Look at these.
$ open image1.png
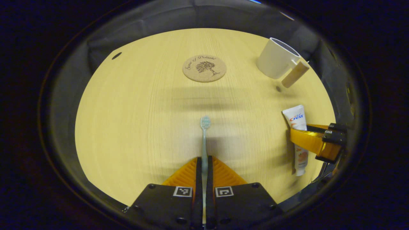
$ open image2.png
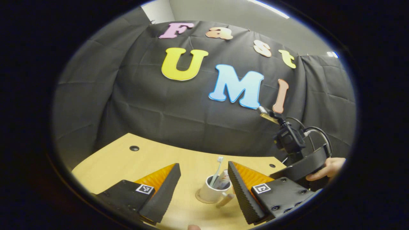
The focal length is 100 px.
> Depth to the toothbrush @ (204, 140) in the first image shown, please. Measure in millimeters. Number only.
168
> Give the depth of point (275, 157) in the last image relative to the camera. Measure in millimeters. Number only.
814
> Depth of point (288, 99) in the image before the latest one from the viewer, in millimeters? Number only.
195
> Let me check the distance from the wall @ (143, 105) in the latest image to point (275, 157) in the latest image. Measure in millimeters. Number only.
1398
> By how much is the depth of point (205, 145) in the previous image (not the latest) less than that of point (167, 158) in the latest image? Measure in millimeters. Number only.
313
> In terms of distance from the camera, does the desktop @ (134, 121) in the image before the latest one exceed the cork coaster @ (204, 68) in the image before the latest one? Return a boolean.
false
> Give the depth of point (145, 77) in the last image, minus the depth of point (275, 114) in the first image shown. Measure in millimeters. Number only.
518
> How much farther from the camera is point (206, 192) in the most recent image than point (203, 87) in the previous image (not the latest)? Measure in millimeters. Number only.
51
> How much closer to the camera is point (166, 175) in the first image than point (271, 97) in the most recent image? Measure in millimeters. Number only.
590
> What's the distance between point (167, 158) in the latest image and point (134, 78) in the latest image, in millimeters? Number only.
808
